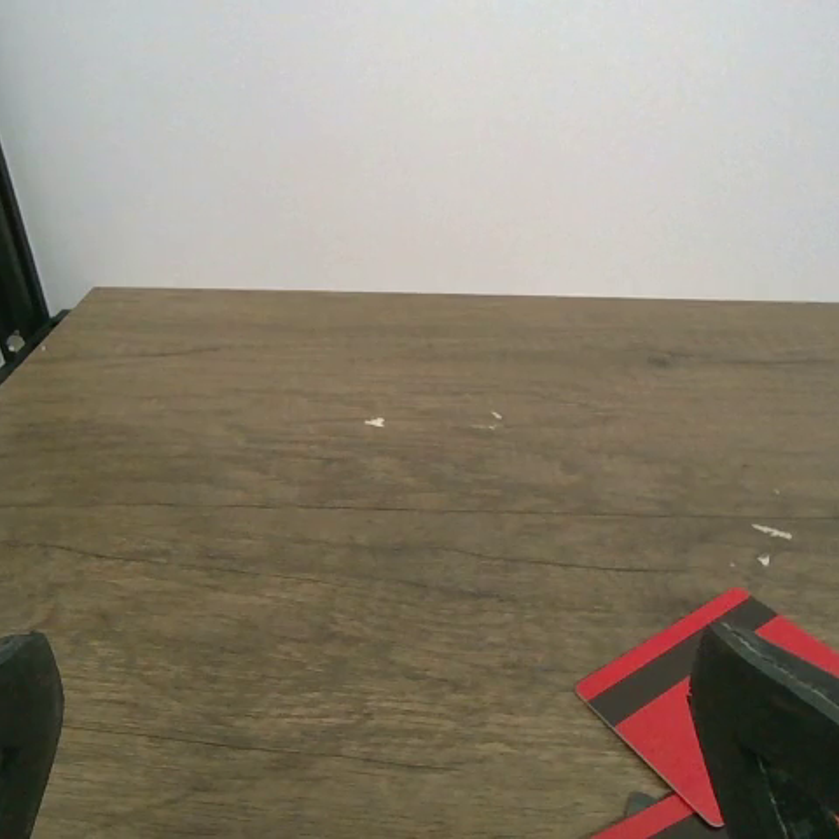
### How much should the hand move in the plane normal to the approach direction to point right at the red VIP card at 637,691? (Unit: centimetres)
8.6 centimetres right, 10.1 centimetres down

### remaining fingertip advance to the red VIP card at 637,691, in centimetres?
around 9.3 centimetres

